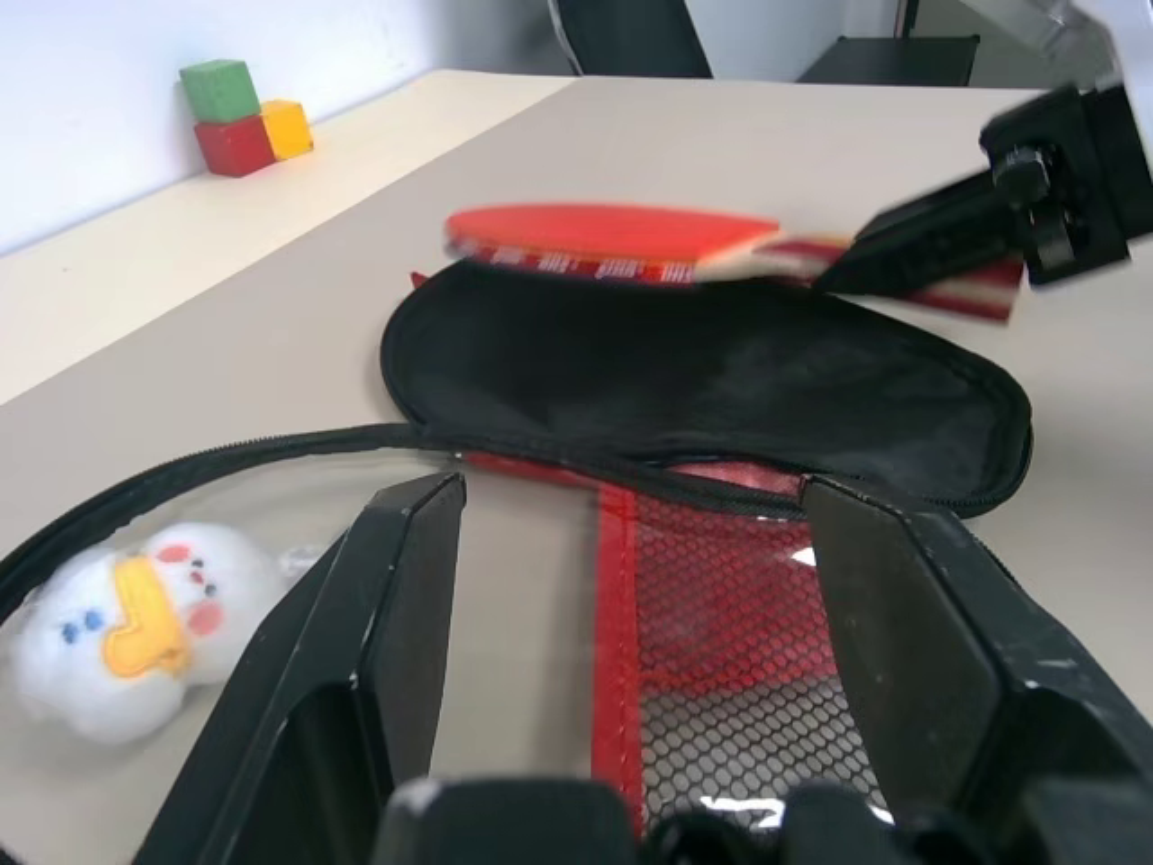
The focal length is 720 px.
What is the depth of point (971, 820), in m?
0.063
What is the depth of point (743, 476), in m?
0.236
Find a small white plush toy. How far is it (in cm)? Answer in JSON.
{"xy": [121, 631], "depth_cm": 16.9}
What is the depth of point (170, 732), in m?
0.194
